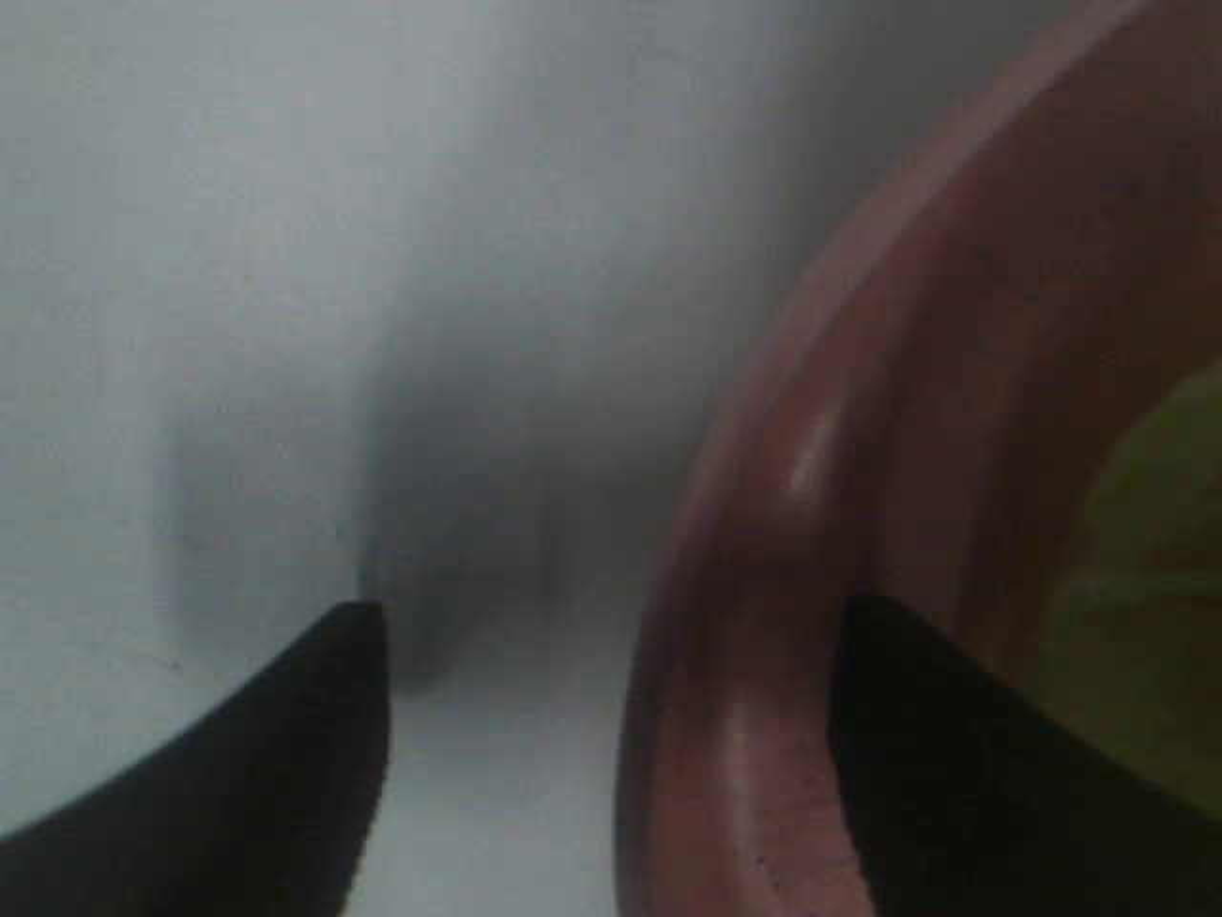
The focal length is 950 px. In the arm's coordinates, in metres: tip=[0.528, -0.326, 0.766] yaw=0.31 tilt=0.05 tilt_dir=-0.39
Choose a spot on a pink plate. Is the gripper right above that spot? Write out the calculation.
Pink plate: pixel (898, 383)
Spot straight below the gripper: (607, 629)
Offset right in the image ≈ 0.031 m
Offset up in the image ≈ 0.038 m
Image right, in the arm's axes = (cos(yaw), sin(yaw)) = (cos(0.31), sin(0.31)) = (0.952, 0.305)
Image up, in the arm's axes = (-sin(yaw), cos(yaw)) = (-0.305, 0.952)
Move = offset right × image right + offset up × image up = 0.031 × (0.952, 0.305) + 0.038 × (-0.305, 0.952) = (0.018, 0.046) m
New position = tip + move = (0.528, -0.326) + (0.018, 0.046) = (0.546, -0.280) m
Length of the move = √(0.018² + 0.046²) = 0.049 m
Lined up (within 0.02 m)? 0.049 ≥ 0.02, so no
